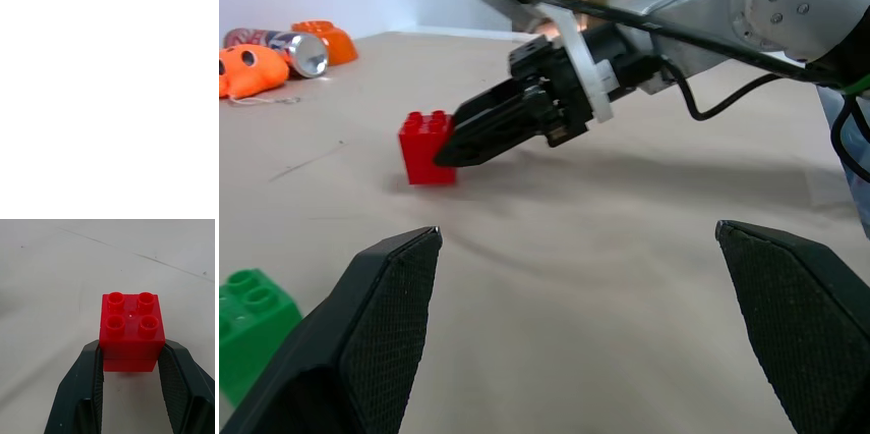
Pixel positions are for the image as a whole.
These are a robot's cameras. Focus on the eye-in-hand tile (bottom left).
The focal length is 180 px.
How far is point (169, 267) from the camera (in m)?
0.183
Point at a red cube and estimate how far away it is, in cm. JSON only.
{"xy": [131, 327], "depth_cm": 8.4}
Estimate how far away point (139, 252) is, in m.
0.199
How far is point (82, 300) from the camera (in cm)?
15.4
